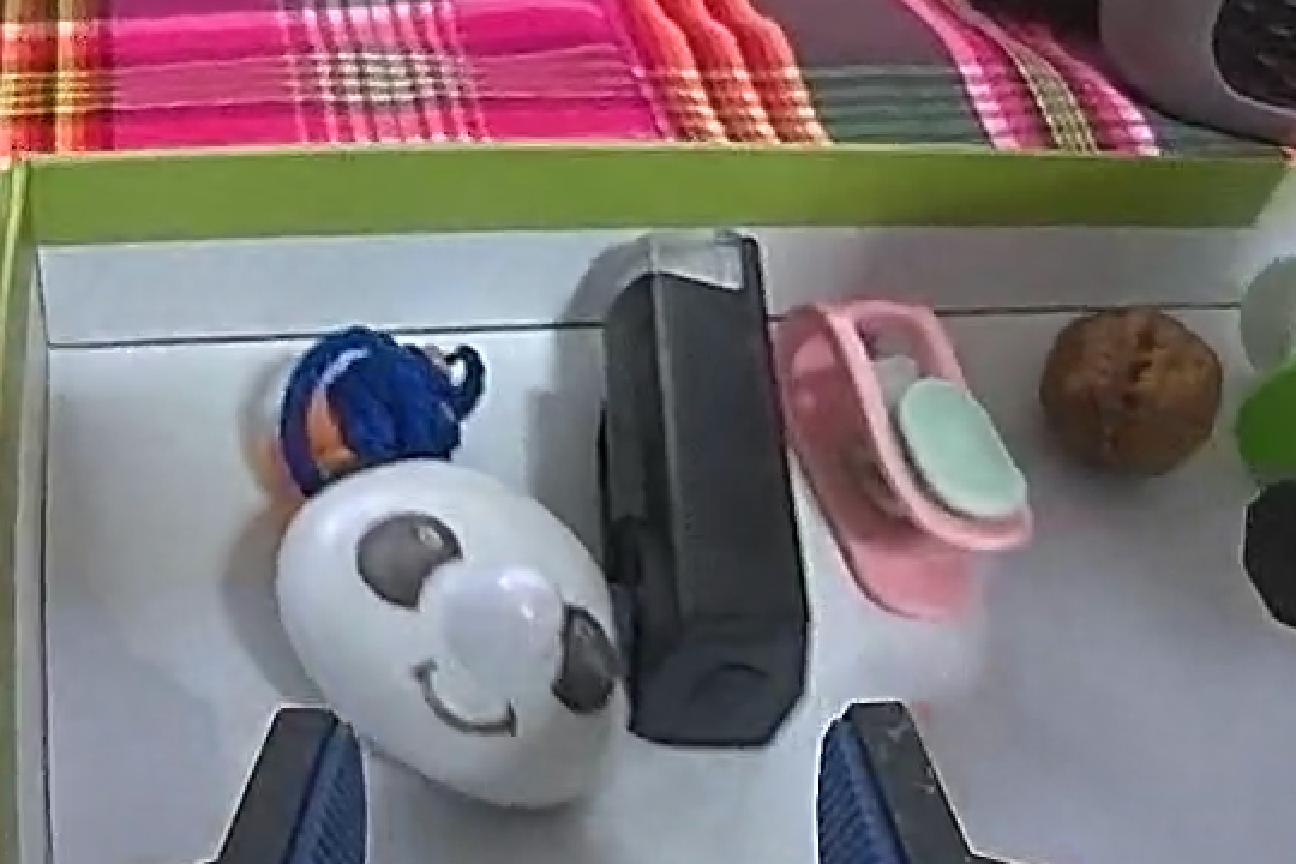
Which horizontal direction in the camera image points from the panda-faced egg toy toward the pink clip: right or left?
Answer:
Right.
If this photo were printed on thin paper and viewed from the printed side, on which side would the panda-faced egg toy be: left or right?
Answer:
Left.
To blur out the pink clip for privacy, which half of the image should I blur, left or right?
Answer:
Right.
